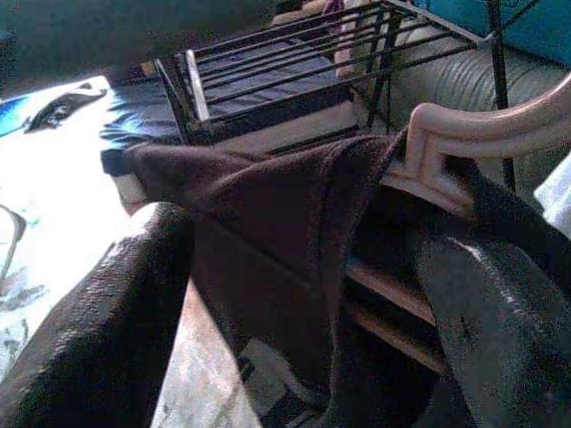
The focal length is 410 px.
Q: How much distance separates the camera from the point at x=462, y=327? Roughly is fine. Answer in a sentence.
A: The distance between the lens and the point at x=462, y=327 is 0.08m.
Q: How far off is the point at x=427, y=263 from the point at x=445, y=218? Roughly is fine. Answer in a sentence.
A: The estimated distance from the point at x=427, y=263 to the point at x=445, y=218 is 0.01m.
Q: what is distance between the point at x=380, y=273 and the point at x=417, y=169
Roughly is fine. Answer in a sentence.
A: The estimated distance from the point at x=417, y=169 to the point at x=380, y=273 is 0.03m.
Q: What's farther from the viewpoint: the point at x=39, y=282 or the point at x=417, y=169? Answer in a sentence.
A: Comparing the point at x=39, y=282 with the point at x=417, y=169, the object at greater depth is the point at x=39, y=282.
